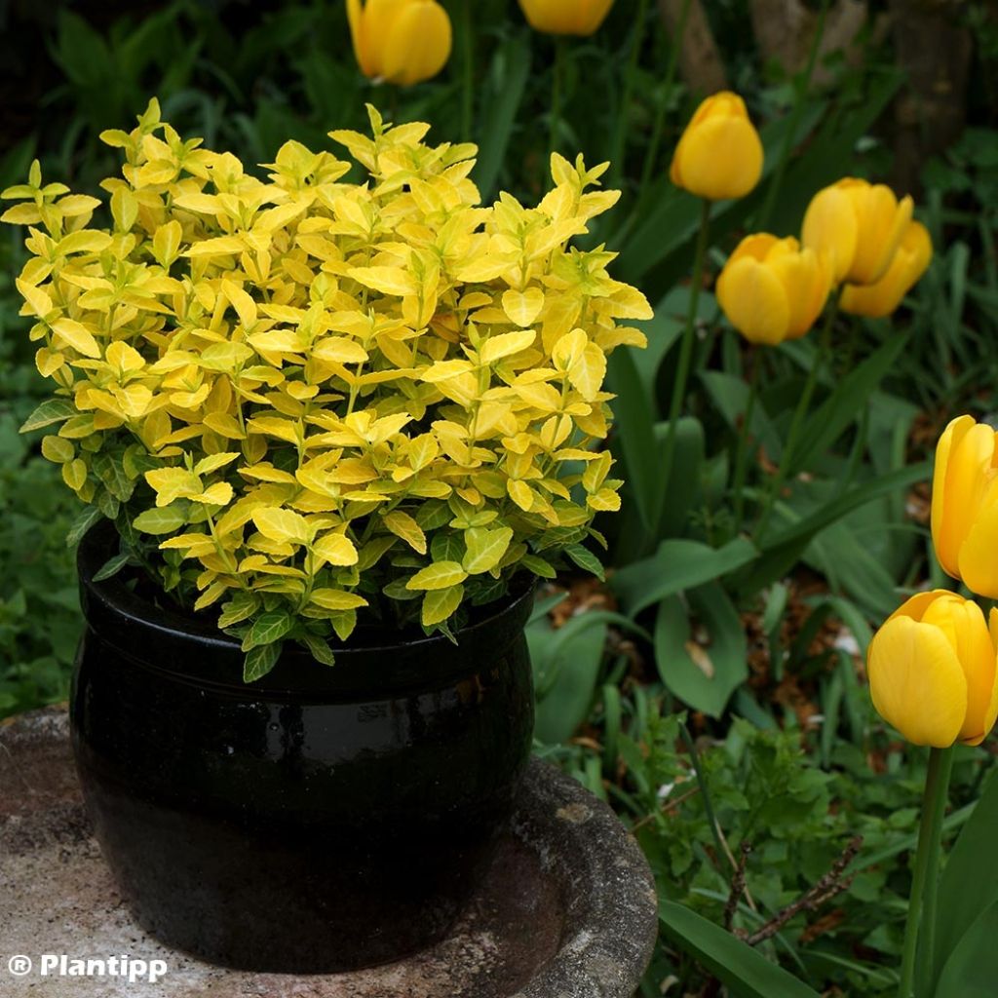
[INFO] pixel (479, 432) distance from viewpoint: 3.7 ft.
[INFO] the yellow leaf near (385, 280) compared to the tulip leaf near (819, 521), nearer: The yellow leaf.
[INFO] the plant stem near (686, 342) distance from lens: 5.6 ft.
